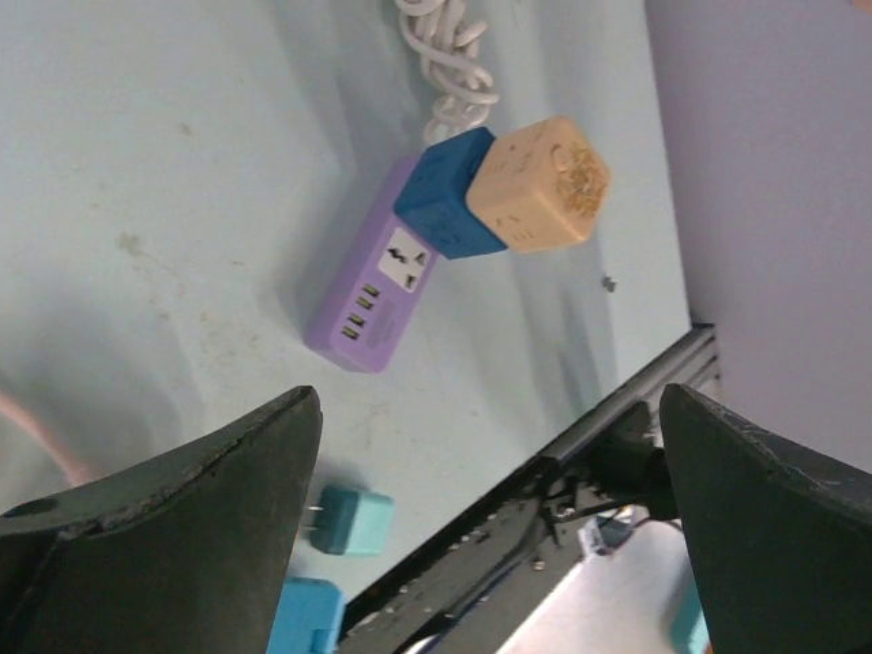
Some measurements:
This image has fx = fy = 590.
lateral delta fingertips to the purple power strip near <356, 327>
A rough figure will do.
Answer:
87 millimetres left
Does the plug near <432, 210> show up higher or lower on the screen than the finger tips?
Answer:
higher
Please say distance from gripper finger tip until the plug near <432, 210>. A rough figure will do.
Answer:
237 millimetres
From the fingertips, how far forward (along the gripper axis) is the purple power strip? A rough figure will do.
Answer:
155 millimetres
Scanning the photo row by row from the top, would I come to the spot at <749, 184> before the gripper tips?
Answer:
yes
